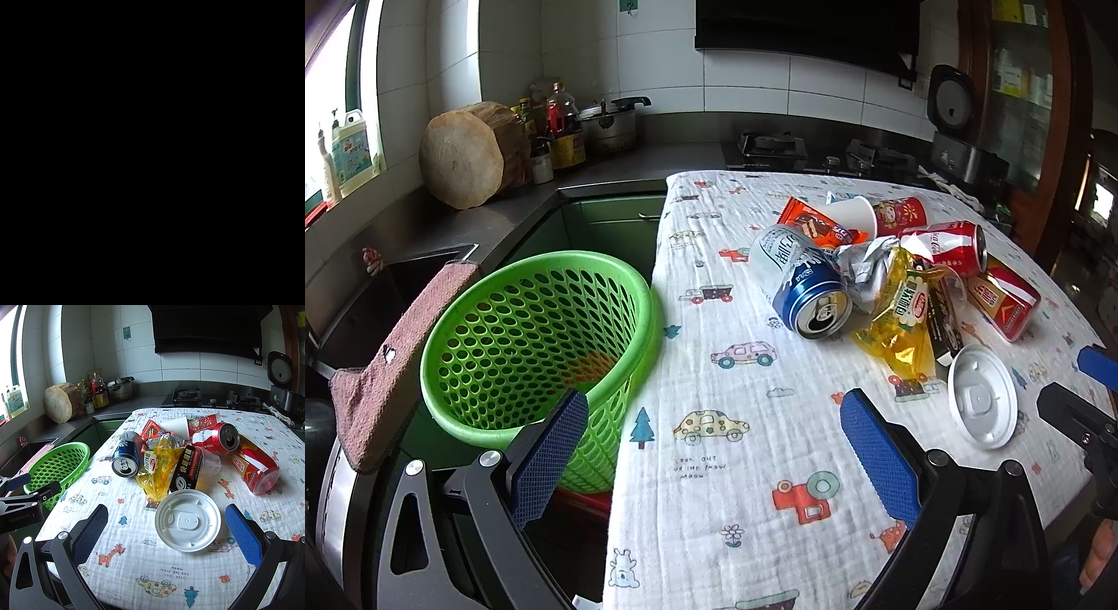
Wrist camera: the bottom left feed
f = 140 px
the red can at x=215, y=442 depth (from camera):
0.25 meters
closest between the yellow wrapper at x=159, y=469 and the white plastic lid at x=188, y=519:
The white plastic lid
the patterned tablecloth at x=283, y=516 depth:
0.16 meters
